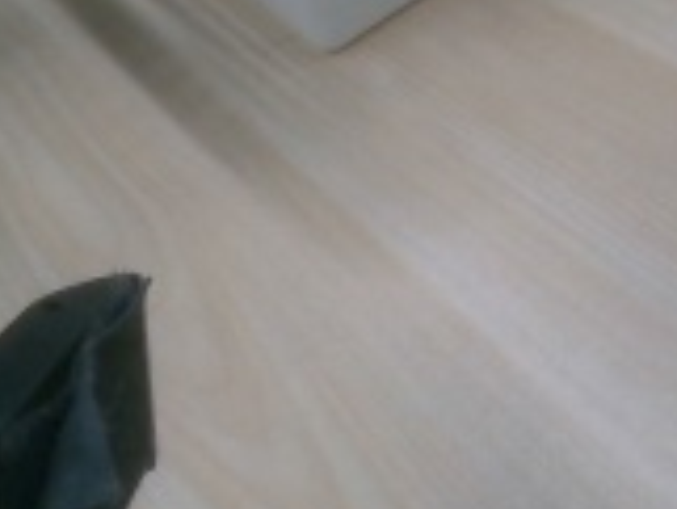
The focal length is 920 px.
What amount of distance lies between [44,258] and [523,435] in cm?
12.9

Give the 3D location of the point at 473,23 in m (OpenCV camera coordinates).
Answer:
(0.036, -0.061, 0.240)

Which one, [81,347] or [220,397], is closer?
[81,347]

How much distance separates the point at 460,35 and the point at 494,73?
0.02m

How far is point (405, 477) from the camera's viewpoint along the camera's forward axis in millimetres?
168

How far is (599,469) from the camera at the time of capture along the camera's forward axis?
15.8 cm

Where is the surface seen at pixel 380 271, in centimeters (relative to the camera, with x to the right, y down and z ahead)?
(0.9, 0.4, 19.9)

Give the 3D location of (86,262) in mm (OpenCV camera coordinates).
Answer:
(-61, 2, 226)

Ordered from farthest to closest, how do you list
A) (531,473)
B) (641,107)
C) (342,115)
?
1. (342,115)
2. (641,107)
3. (531,473)

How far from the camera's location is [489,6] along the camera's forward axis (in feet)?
0.79

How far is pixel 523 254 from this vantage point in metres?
0.19

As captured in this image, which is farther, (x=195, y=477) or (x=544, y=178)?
(x=544, y=178)

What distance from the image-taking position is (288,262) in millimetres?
208

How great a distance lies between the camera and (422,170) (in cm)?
21.3

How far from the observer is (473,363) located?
17.9 cm

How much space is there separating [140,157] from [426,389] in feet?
0.36

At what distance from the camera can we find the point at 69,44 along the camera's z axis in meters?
0.29

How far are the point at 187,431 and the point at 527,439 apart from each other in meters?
0.07

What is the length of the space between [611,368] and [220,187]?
10.7cm

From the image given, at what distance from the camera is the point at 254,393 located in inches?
7.44

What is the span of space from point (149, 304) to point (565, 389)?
0.318 ft

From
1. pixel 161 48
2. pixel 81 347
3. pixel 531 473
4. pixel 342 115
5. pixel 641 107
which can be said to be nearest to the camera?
pixel 81 347

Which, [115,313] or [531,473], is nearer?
[115,313]
